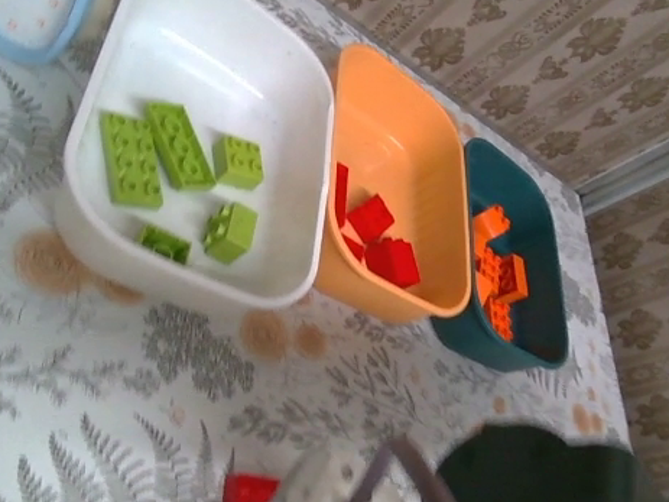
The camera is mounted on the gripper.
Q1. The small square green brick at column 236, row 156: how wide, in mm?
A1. 34mm.

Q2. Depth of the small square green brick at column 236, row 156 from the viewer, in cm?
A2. 41.3cm.

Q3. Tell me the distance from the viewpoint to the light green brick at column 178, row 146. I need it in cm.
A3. 39.6cm.

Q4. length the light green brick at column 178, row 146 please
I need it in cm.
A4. 6.4cm.

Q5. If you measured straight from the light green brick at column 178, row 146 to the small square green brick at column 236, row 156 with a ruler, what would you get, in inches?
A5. 1.6in.

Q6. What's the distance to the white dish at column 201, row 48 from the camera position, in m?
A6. 0.440m.

